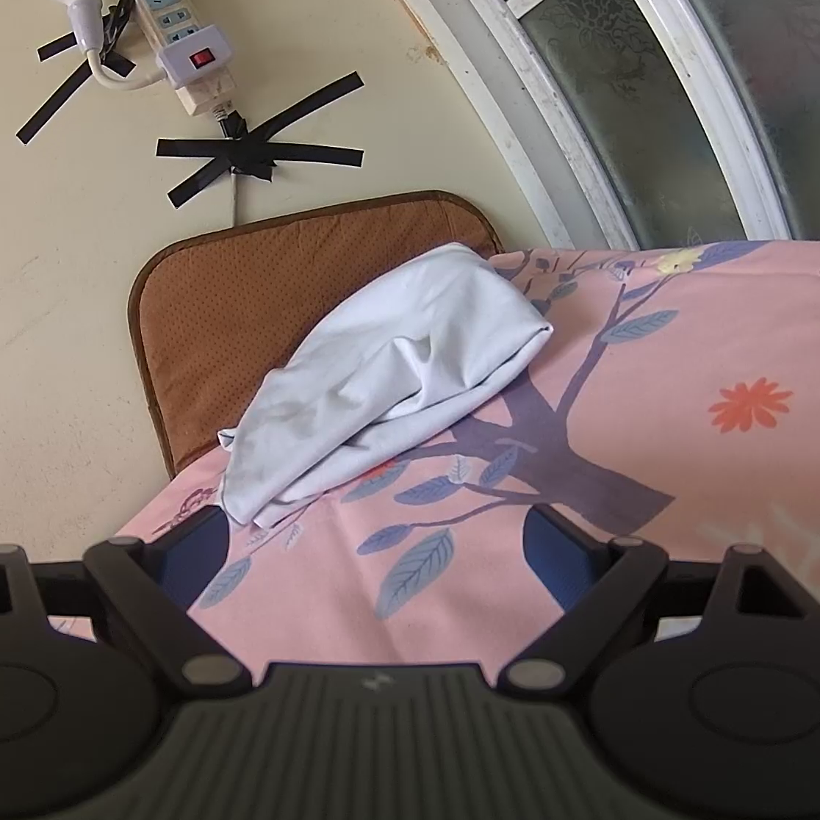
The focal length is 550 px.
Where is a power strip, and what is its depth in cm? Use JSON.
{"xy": [192, 51], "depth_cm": 43.6}
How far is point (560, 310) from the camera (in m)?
0.357
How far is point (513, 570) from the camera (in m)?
0.185
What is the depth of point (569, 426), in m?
0.245
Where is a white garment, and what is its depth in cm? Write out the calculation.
Pixel: (425, 344)
Edges: (223, 479), (512, 286)
Size in pixels = sqrt((512 - 223)^2 + (479 - 286)^2) = 348 px
Actual size: about 22.3 cm
Distance from the camera = focal length * actual size / size in pixels = 550 * 22.3 / 348 = 35.2 cm
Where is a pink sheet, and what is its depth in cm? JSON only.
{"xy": [784, 397], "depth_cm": 16.6}
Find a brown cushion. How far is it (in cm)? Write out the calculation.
Pixel: (221, 307)
Edges: (142, 380), (417, 192)
Size in pixels = sqrt((417 - 142)^2 + (380 - 192)^2) = 333 px
Actual size: about 35.0 cm
Distance from the camera = focal length * actual size / size in pixels = 550 * 35.0 / 333 = 57.8 cm
